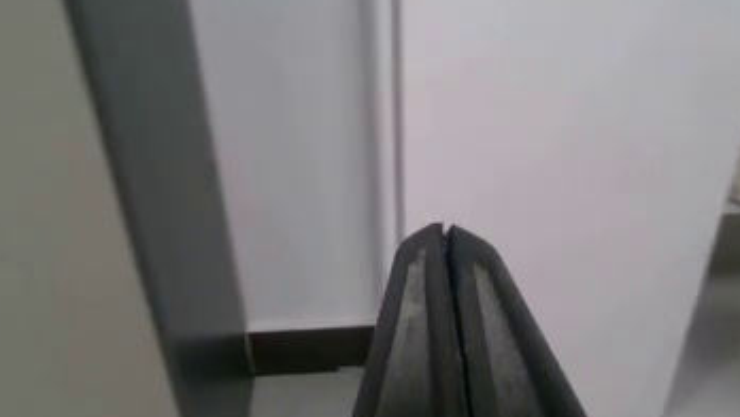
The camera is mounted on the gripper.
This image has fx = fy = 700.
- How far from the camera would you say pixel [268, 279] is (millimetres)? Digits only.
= 890
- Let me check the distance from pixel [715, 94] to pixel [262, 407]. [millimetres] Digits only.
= 652
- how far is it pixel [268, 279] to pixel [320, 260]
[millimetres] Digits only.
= 72
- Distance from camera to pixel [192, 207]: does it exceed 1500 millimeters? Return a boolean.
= False
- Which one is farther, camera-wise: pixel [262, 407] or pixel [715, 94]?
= pixel [262, 407]
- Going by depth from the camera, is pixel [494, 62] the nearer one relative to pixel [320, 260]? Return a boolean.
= True
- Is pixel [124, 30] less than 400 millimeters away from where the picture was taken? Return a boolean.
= False
